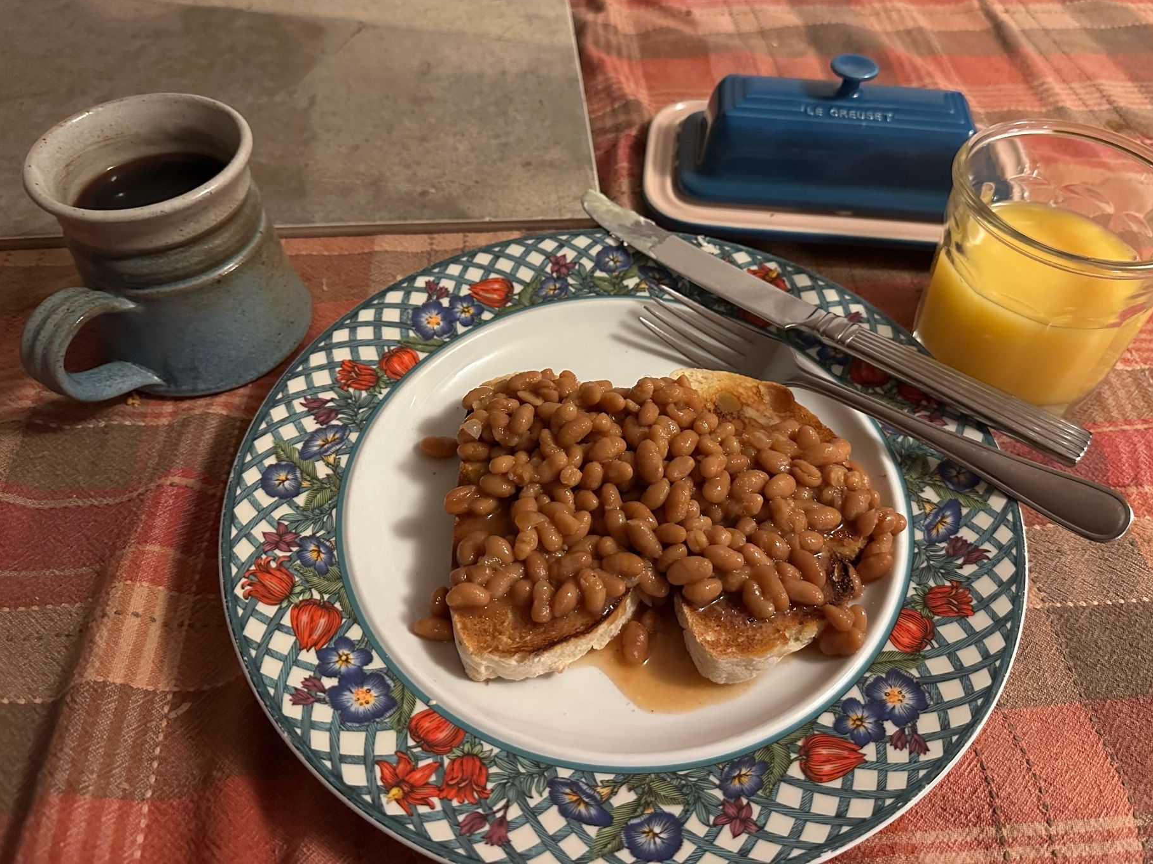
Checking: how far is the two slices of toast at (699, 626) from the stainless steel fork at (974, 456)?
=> About 118 millimeters
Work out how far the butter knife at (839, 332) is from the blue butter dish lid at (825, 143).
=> About 106 millimeters
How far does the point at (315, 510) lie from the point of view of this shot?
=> About 345 millimeters
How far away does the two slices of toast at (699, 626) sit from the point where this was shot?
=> About 324 millimeters
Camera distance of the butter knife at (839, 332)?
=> About 394 millimeters
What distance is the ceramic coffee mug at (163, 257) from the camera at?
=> About 347 millimeters
